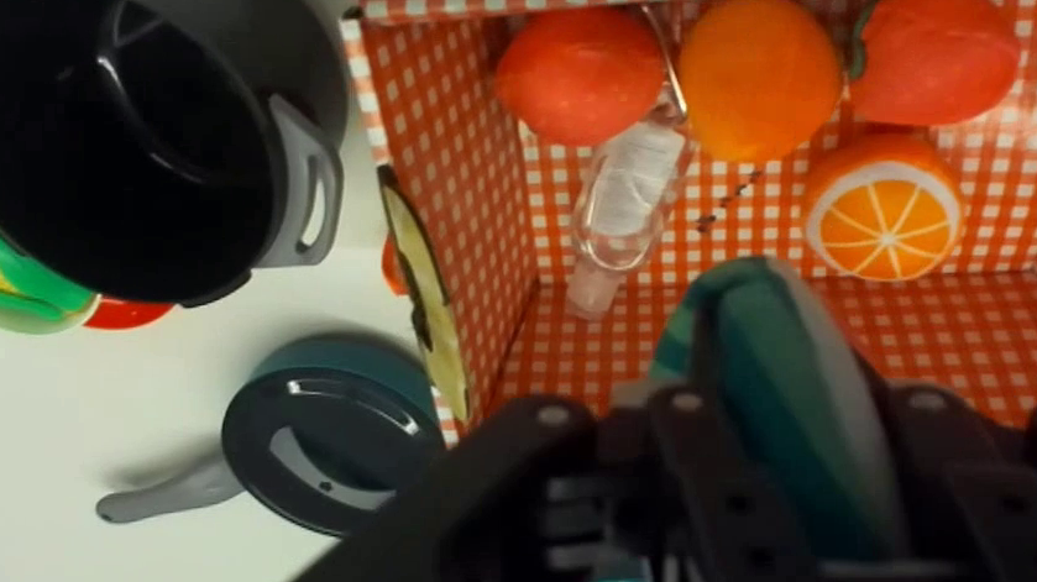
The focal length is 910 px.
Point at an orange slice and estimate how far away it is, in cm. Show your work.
Pixel: (884, 206)
Endpoints: (805, 206), (960, 206)
Apparent size = 960 − 805 = 155 px
Physical size ≈ 5.3 cm
Distance = focal length × physical size ÷ apparent size = 910 × 5.3 ÷ 155 = 31.1 cm
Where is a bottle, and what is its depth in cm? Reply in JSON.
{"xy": [632, 194], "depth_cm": 35.6}
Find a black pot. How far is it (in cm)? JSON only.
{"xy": [120, 131], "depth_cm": 36.3}
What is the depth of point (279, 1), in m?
0.320
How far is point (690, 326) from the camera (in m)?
0.154
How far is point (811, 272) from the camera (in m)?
0.384
